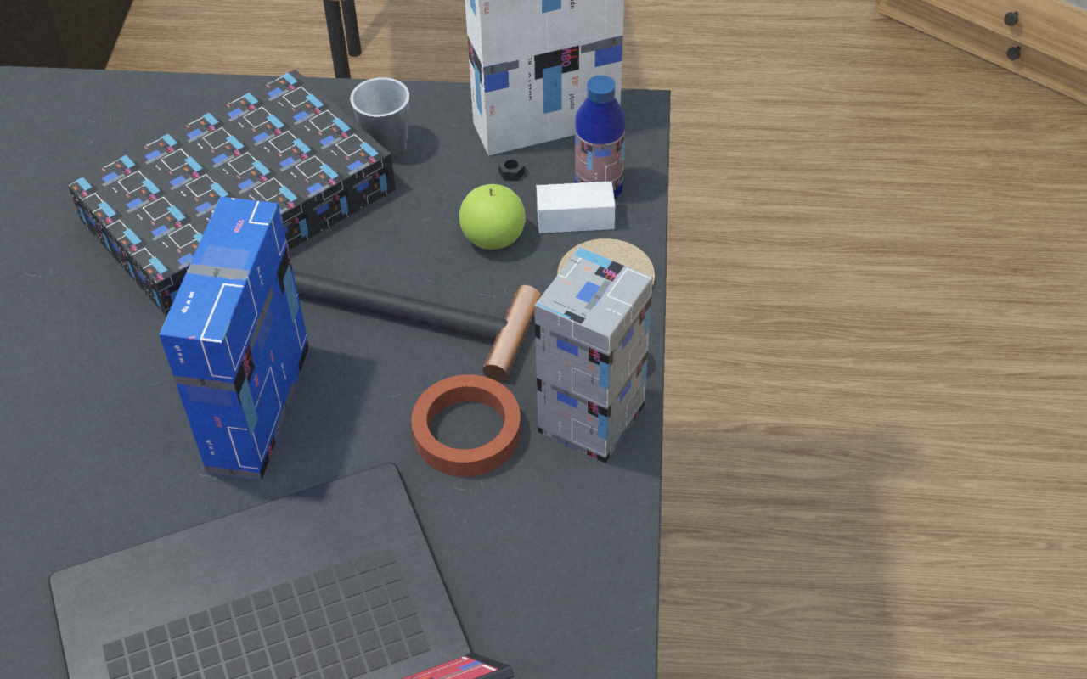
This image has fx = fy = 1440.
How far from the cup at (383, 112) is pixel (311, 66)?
About 144 cm.
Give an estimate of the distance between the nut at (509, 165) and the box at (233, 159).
About 31 cm.
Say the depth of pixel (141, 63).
About 305 cm.
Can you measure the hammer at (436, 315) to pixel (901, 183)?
About 156 cm.
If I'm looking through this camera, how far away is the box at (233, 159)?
About 158 cm.
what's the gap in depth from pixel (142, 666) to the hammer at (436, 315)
About 24 cm.
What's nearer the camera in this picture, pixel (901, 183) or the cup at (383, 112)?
The cup at (383, 112).
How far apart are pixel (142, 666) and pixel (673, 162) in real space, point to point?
About 181 cm.
